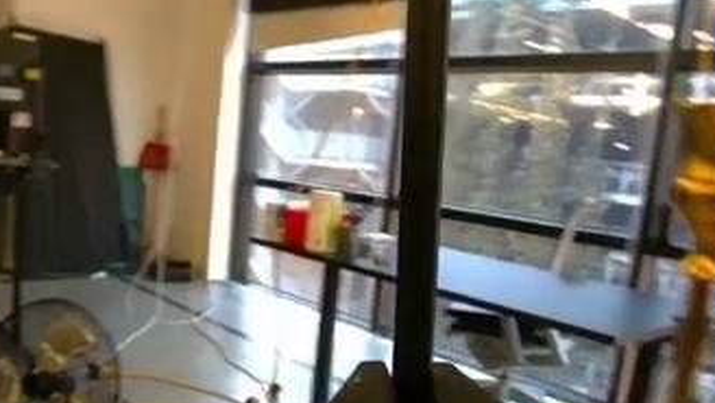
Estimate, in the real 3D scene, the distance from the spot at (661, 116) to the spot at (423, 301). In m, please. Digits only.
3.47
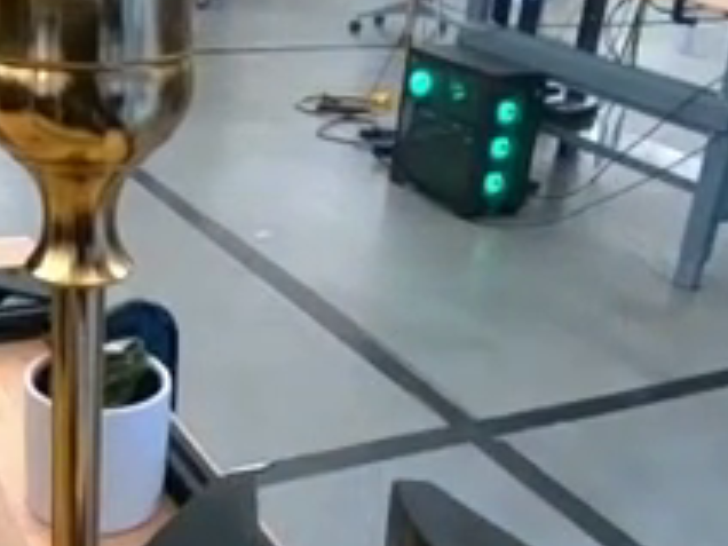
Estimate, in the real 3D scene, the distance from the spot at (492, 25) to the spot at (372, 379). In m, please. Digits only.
1.99
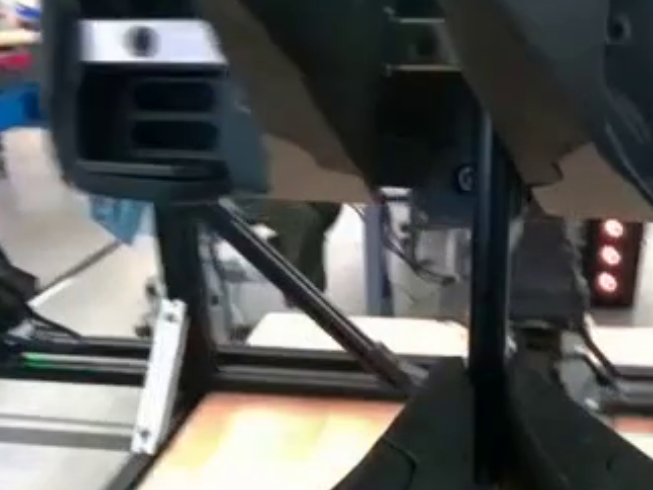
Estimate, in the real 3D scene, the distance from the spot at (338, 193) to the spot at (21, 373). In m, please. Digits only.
0.77
